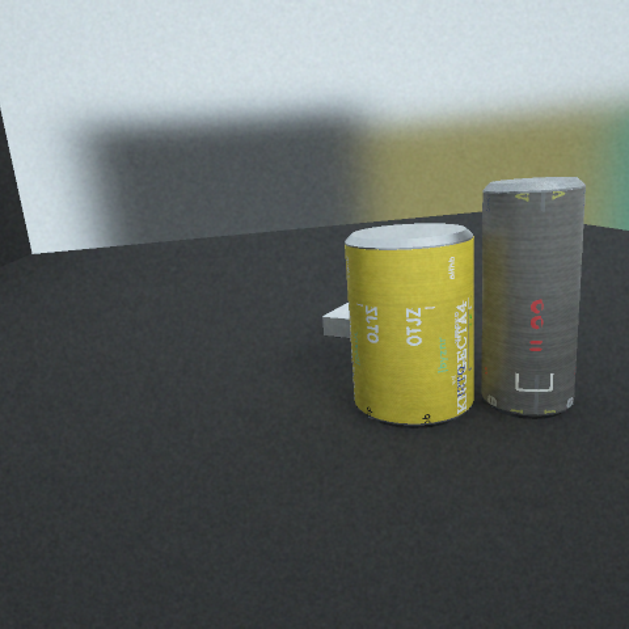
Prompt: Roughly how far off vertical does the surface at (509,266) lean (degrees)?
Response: 0

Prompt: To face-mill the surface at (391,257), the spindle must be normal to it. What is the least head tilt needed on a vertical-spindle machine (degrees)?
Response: 90

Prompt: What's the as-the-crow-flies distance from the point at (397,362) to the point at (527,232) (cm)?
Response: 10

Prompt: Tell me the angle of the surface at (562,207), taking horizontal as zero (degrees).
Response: 90

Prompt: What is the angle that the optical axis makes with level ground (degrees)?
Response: 15

